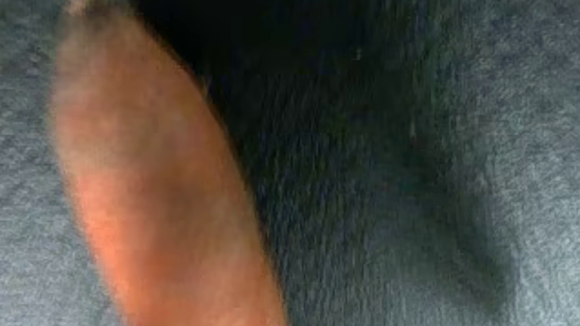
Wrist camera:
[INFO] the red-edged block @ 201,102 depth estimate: Not in this picture
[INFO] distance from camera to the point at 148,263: 7.7 centimetres
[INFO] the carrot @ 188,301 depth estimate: 7.8 centimetres
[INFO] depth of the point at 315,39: 8.5 centimetres
